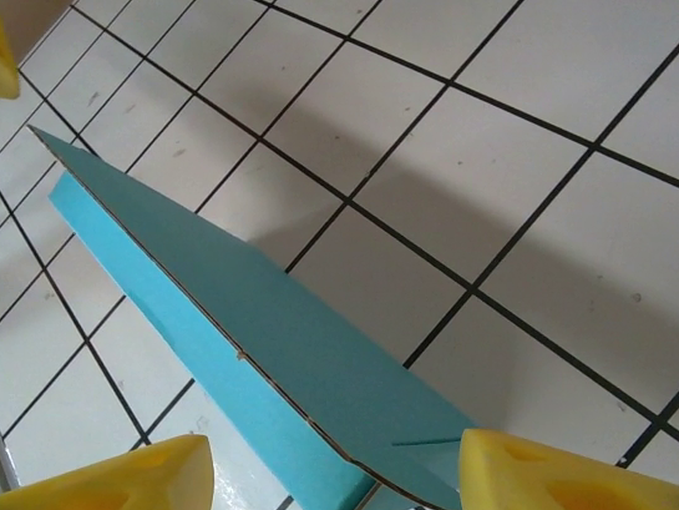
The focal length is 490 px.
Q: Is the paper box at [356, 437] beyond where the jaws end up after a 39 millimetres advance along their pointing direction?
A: Nope
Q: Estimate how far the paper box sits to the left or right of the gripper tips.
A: Right: 6 millimetres
